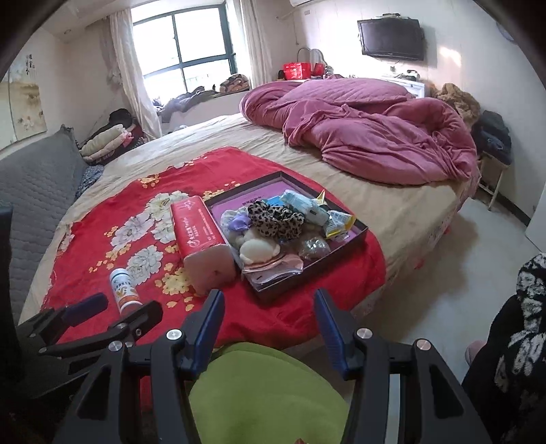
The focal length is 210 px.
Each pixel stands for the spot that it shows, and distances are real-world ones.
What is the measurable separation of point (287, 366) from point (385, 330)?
611 mm

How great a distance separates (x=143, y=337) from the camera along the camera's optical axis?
25.9 centimetres

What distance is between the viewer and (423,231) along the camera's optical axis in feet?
1.39

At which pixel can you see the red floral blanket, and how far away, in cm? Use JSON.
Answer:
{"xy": [102, 246], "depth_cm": 48.2}

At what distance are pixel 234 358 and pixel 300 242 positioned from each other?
7.83 inches

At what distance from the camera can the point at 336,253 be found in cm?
32.6

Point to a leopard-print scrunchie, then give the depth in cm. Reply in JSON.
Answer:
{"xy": [276, 218], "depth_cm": 32.2}

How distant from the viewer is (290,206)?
34.8 centimetres

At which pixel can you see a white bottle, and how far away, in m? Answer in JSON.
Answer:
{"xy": [124, 290], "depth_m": 0.304}

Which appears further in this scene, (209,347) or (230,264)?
(230,264)

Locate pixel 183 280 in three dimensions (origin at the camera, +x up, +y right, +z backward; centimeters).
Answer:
(-7.7, -16.2, -36.2)

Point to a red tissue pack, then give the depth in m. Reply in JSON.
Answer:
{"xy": [201, 235], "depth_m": 0.316}

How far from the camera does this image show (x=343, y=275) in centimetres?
32.7

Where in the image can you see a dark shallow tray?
[355,235]

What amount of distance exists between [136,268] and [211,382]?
0.31 meters

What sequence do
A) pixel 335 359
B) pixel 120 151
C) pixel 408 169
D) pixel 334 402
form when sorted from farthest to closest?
pixel 120 151 > pixel 408 169 > pixel 334 402 > pixel 335 359

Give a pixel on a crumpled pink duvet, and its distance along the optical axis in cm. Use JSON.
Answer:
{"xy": [369, 126], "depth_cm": 52.0}

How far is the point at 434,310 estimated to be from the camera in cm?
65.1

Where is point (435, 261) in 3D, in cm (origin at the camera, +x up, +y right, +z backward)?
(-11.6, 83.8, -82.2)

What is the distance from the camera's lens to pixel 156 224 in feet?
1.67

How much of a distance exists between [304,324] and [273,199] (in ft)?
1.01

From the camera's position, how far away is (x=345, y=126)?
533 mm

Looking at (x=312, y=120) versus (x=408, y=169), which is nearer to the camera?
(x=408, y=169)
